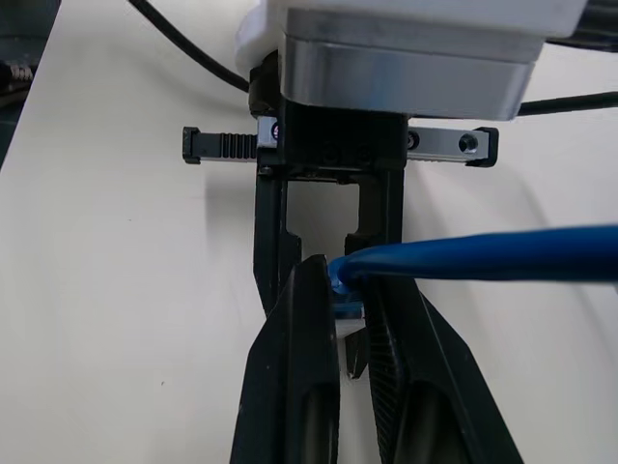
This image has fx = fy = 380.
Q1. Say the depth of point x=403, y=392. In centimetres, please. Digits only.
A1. 6.1

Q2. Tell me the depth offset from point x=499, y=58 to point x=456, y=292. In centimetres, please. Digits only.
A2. 10.8

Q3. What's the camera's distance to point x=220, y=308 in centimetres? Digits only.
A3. 14.9

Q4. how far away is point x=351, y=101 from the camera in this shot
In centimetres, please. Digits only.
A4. 6.4

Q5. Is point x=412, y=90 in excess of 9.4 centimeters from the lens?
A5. No.

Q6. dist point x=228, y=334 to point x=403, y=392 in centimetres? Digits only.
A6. 9.6

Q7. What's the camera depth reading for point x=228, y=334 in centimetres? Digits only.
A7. 14.4

